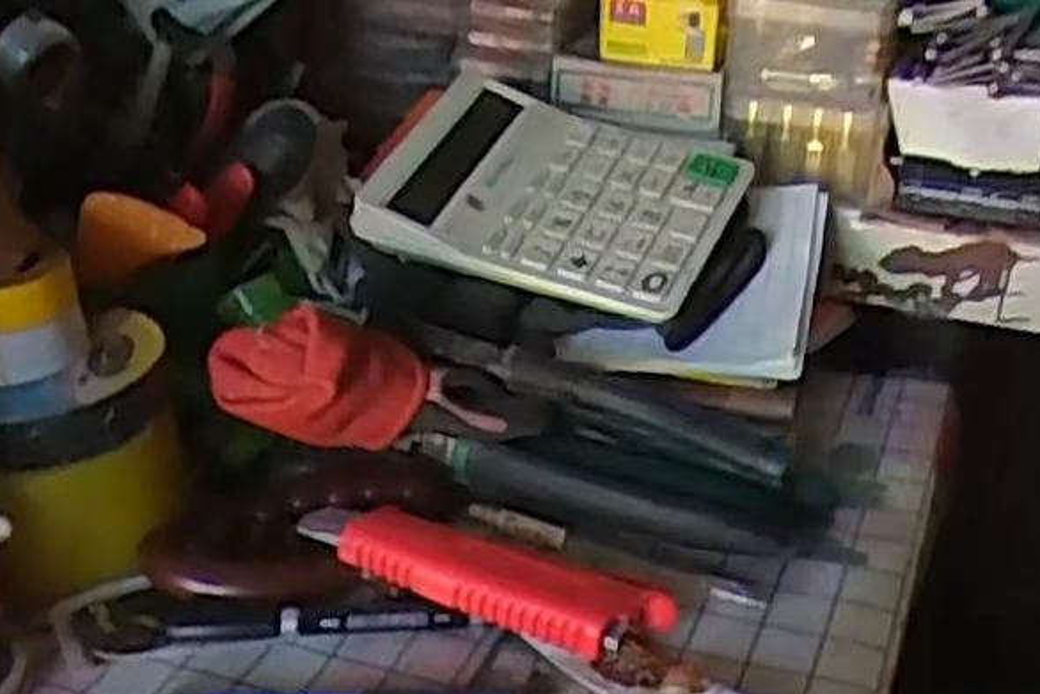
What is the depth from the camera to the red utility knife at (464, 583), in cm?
49.2
